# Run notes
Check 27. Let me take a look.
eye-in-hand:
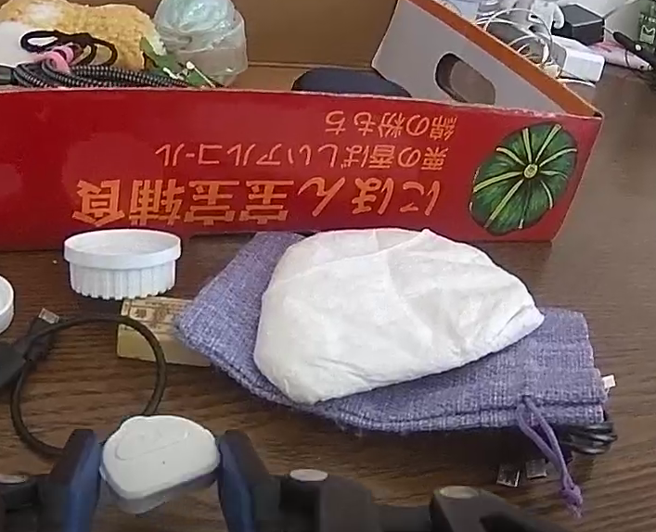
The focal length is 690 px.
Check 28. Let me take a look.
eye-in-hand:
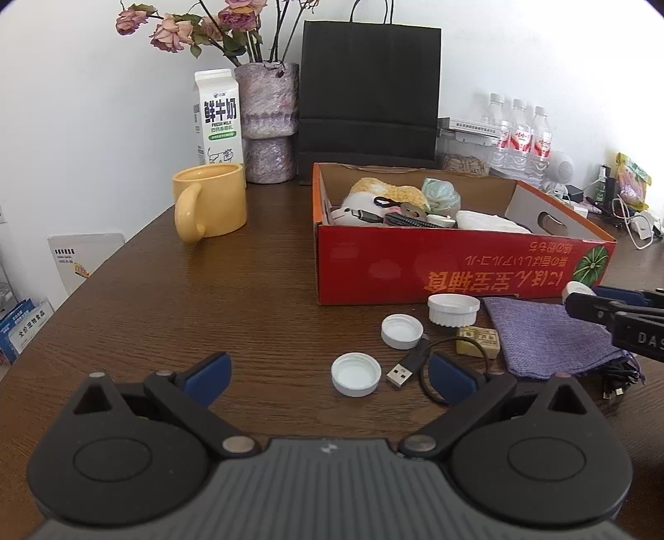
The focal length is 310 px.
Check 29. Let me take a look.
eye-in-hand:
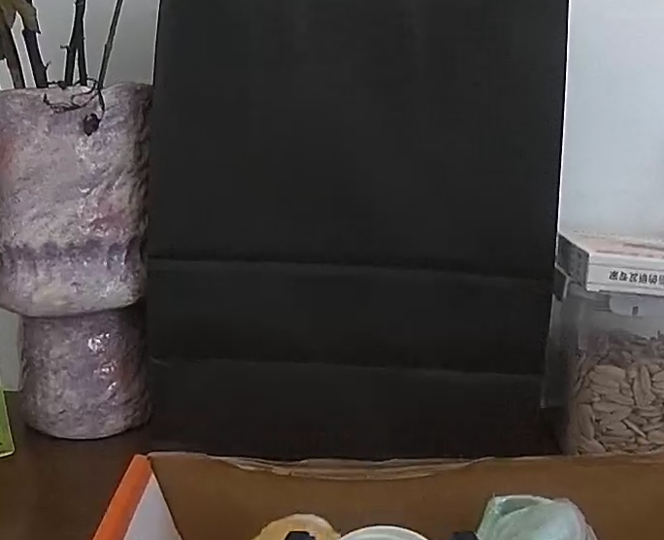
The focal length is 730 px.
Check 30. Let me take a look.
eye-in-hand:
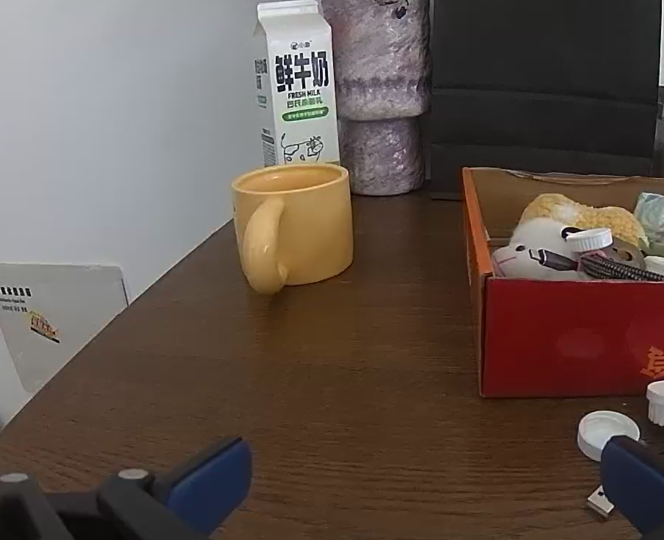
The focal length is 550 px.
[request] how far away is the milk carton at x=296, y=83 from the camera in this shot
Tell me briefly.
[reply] Maybe 55.9 cm.
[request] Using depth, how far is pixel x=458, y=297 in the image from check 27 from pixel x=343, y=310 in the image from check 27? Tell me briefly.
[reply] Around 4.6 cm, point to point.
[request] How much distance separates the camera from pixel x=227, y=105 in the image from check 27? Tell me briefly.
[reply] Somewhere near 24.2 cm.
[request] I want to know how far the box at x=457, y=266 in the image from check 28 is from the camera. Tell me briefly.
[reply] Approximately 23.3 cm.
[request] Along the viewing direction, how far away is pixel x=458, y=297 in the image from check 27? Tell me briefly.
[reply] Maybe 24.8 cm.
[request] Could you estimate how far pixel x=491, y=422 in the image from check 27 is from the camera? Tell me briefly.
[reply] 19.9 cm from the camera.
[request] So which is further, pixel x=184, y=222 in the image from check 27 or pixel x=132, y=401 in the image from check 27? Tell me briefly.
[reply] Pixel x=184, y=222 in the image from check 27, it's more distant.
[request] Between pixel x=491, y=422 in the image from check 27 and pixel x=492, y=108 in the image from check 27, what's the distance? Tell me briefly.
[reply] 14.0 cm or so.
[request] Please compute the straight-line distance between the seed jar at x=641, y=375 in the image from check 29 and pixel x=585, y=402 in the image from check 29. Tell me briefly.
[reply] I'd say 4.0 cm.
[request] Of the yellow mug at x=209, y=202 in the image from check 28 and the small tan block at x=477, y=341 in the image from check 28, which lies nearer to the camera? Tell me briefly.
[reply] Should be the small tan block.
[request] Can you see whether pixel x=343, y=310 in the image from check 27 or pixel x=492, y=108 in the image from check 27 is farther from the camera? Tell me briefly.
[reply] Pixel x=492, y=108 in the image from check 27.
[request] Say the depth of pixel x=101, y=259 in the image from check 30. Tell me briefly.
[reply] 94.3 cm from the camera.
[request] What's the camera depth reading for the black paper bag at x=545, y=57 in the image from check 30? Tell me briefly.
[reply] Its depth is about 53.4 cm.
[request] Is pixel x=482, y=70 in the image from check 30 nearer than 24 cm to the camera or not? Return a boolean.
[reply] false
